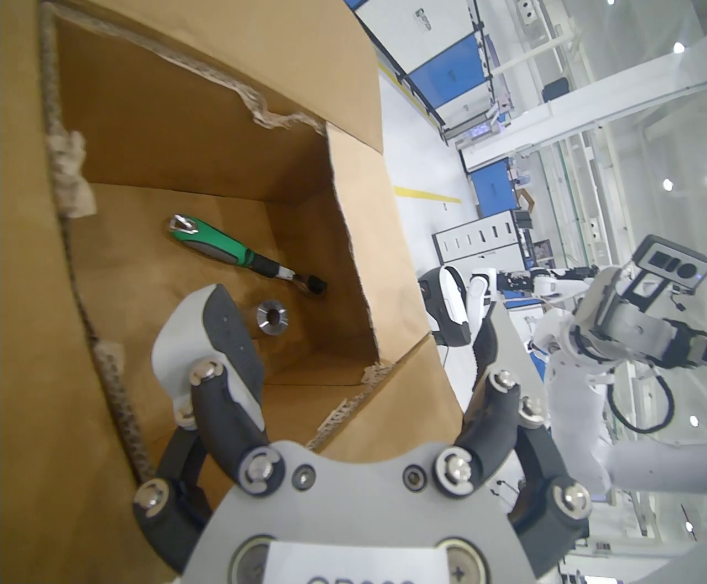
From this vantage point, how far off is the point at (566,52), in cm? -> roughly 409.1 cm
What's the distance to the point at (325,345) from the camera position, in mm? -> roughly 378 mm
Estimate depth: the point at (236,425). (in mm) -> roughly 70 mm
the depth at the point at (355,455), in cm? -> roughly 16.8 cm
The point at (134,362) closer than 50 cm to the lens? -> yep
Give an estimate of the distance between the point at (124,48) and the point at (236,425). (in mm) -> roughly 179 mm
